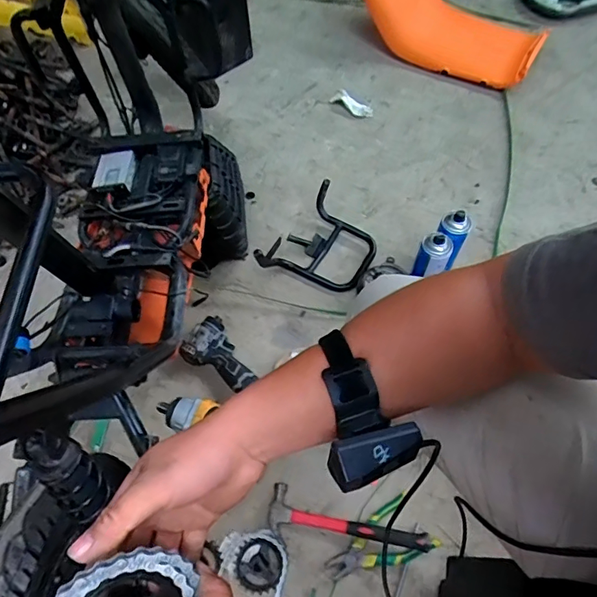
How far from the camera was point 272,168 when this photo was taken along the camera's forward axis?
107.6 cm

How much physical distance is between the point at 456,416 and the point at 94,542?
299 mm

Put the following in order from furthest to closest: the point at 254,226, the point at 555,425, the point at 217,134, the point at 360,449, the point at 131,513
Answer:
the point at 217,134 > the point at 254,226 > the point at 555,425 > the point at 360,449 > the point at 131,513

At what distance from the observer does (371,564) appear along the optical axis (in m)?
0.757

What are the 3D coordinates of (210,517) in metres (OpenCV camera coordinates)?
(-0.070, 0.174, 0.360)

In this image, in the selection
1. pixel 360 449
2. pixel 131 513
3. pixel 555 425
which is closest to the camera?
pixel 131 513

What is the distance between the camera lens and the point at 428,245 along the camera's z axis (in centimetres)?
86.6

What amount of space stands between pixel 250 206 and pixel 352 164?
10.38 inches

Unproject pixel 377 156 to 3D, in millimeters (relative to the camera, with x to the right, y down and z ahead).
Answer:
(187, -337, 1075)

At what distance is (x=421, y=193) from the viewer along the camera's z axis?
106.5 centimetres

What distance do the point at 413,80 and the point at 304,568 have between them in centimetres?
105.8

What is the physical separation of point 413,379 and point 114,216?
0.614 meters

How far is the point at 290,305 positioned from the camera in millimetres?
983

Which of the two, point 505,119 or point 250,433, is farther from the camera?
point 505,119

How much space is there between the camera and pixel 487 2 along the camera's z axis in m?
0.900

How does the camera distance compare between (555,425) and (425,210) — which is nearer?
(555,425)

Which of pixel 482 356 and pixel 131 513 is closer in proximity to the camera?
pixel 131 513

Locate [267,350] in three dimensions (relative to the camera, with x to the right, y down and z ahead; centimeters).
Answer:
(-6.6, 11.0, 95.4)

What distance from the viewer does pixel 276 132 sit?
1.108 m

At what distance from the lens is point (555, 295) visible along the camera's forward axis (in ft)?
0.956

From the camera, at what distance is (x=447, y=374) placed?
13.78 inches

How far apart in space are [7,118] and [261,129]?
0.607 meters

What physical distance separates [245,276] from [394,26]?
64.8 centimetres
